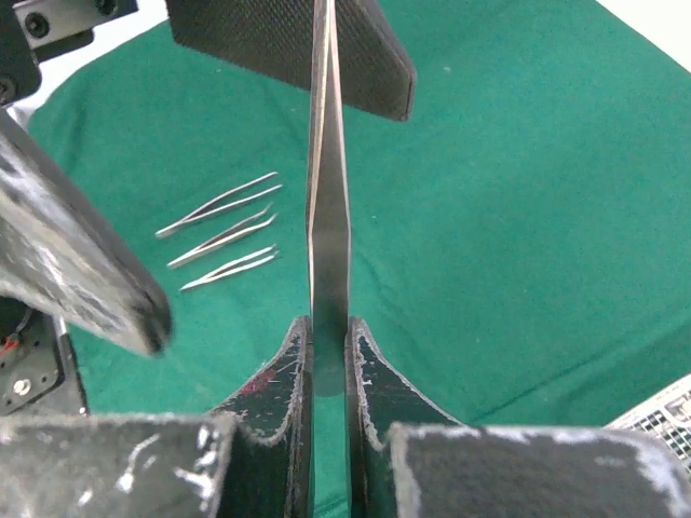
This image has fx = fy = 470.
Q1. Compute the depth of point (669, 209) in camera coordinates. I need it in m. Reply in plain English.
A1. Seen from the camera, point (669, 209) lies at a depth of 0.345 m.

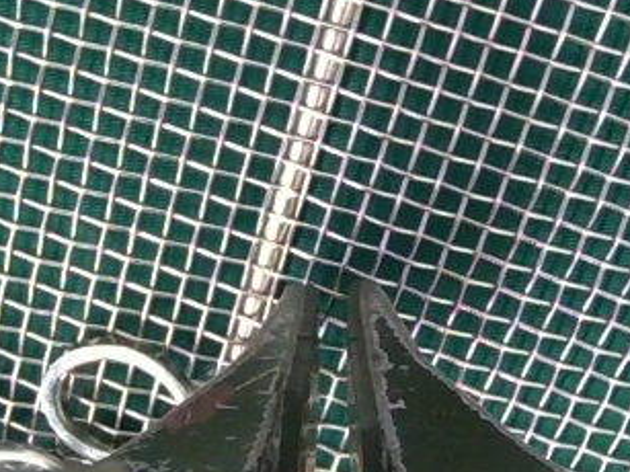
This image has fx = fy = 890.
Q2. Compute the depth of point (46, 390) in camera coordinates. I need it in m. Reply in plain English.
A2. Seen from the camera, point (46, 390) lies at a depth of 0.163 m.

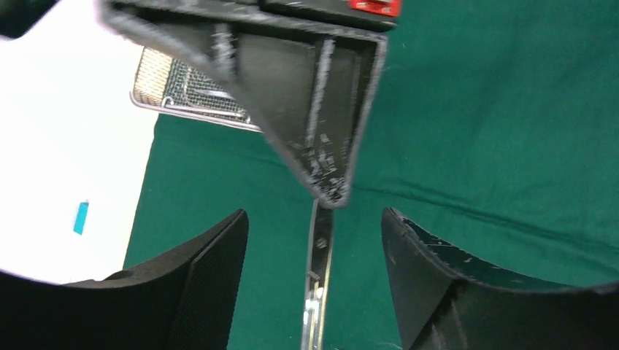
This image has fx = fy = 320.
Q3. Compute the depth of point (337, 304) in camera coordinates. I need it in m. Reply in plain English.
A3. Seen from the camera, point (337, 304) lies at a depth of 0.335 m.

